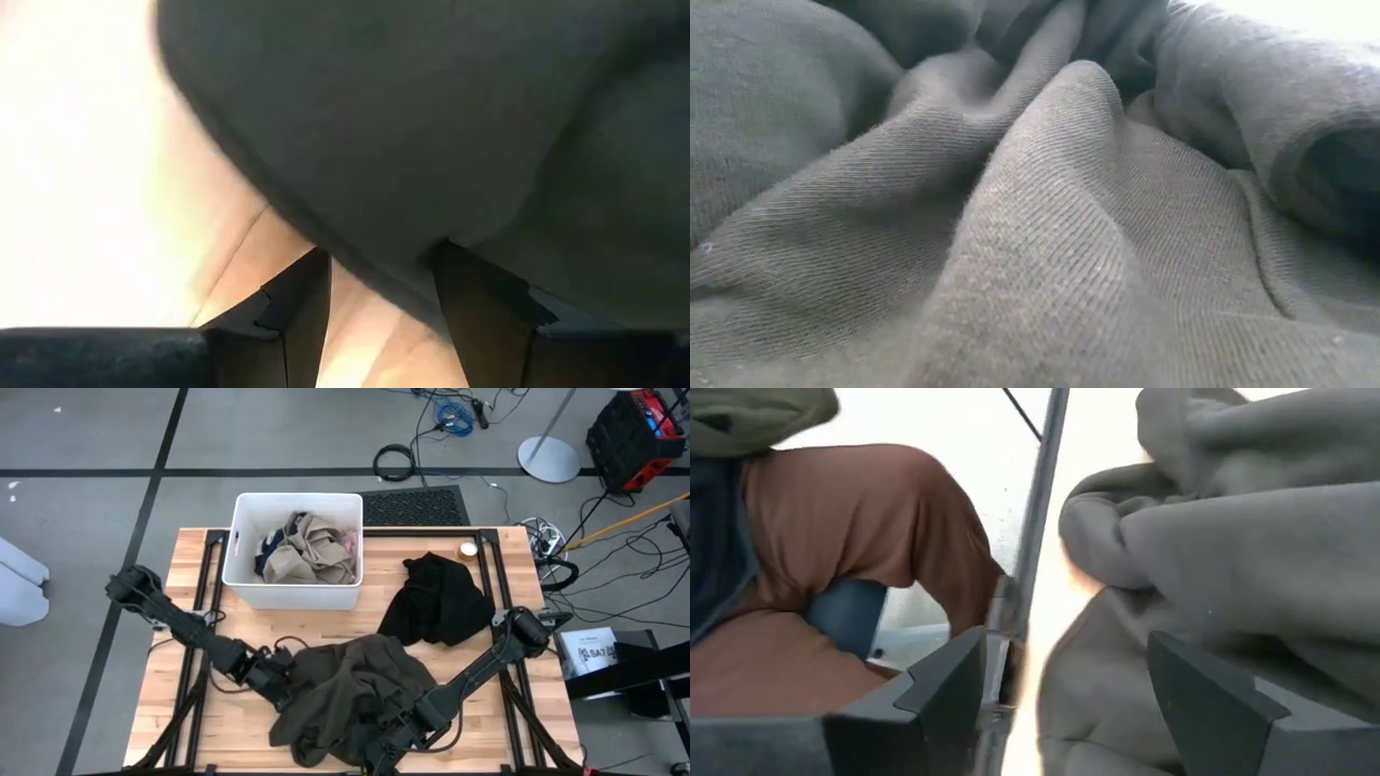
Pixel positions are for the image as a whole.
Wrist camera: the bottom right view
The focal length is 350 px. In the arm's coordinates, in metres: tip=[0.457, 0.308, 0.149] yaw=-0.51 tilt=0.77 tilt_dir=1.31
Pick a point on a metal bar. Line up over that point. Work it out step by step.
Metal bar: at (1035, 516)
Where the gripper would land: (1097, 681)
Gap right in the picture: about -0.045 m
Gap up in the picture: about 0.138 m
Picture right, in the arm's axes = (cos(yaw), sin(yaw)) = (cos(-0.51), sin(-0.51)) = (0.873, -0.488)
Picture up, in the arm's axes = (-sin(yaw), cos(yaw)) = (0.488, 0.873)
Move = gap right * picture right + gap up * picture up = -0.045 * (0.873, -0.488) + 0.138 * (0.488, 0.873) = (0.028, 0.142) m
New position = tip + move = (0.457, 0.308) + (0.028, 0.142) = (0.485, 0.450) m
Distance to move = sqrt(0.028^2 + 0.142^2) = 0.145 m
Lined up to begin with (within 0.02 m)? 0.145 >= 0.02, so no
